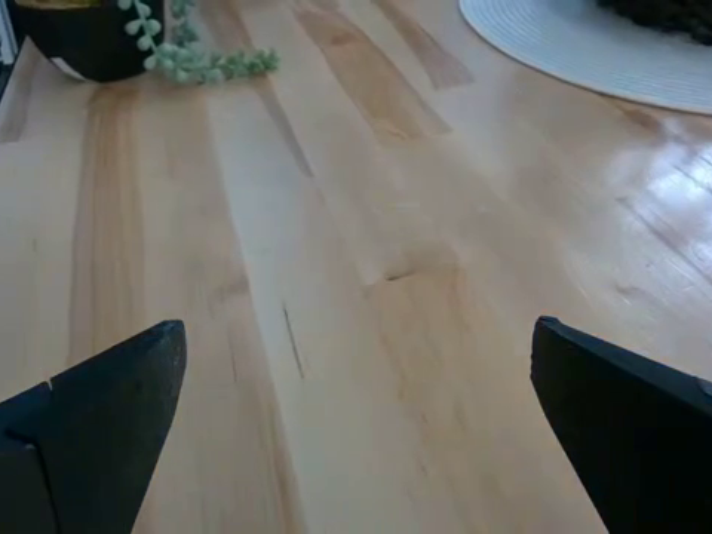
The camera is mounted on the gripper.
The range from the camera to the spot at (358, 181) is 0.251 m.
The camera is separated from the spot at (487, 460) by 0.156 m.
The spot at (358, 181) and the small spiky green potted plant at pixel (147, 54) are 0.191 m apart.
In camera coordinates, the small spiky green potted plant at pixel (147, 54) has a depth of 0.322 m.
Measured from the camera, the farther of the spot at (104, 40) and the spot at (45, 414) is the spot at (104, 40).
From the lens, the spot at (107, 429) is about 0.072 m away.
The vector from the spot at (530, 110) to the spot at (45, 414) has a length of 0.291 m.
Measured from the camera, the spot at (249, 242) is 0.223 m away.
